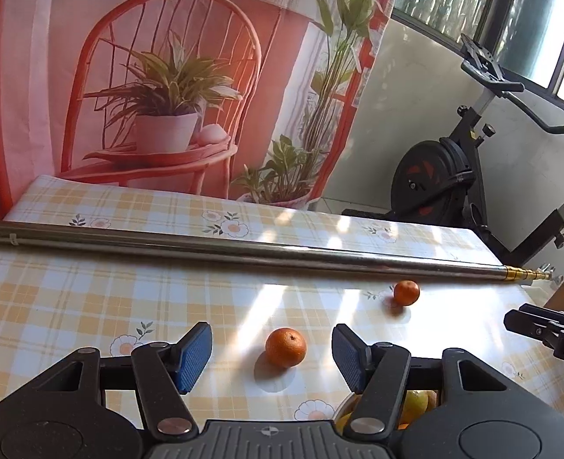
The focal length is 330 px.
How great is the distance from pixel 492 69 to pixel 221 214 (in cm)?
132.9

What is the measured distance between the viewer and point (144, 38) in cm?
44.8

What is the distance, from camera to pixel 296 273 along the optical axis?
403 millimetres

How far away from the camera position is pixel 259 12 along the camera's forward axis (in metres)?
0.57

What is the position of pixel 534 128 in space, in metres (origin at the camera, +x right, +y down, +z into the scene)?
(1.118, -0.471, 1.085)

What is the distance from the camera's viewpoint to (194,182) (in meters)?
0.73

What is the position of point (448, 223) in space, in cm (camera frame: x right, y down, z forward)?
(68.7, -3.3, 123.1)

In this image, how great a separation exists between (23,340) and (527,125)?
67.46 inches

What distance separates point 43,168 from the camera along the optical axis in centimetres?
44.5

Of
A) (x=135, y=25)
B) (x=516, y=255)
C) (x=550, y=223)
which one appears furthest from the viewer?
(x=516, y=255)

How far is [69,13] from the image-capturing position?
1.071 ft

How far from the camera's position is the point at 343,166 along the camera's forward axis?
1.60 metres

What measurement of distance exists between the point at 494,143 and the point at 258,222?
1372 mm

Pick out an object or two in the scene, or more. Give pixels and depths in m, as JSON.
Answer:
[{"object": "checked tablecloth", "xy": [58, 297], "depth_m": 0.267}, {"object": "metal telescopic pole", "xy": [233, 249], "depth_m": 0.372}]

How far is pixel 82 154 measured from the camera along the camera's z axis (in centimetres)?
49.7

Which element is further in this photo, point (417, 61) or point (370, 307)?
point (417, 61)

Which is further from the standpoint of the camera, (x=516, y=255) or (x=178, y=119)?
(x=516, y=255)

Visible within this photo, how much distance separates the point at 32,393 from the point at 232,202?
1.517ft
